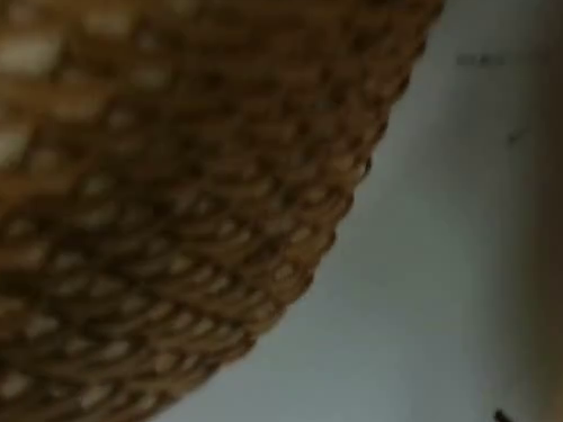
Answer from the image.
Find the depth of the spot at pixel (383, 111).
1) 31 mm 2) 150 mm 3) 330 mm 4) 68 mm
2
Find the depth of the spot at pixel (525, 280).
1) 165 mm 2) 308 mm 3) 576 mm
1
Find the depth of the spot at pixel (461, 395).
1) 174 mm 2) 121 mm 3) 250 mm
1
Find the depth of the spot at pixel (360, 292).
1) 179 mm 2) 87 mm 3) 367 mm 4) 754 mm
1
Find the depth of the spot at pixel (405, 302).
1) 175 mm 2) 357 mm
1
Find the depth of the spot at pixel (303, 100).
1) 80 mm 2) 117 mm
2
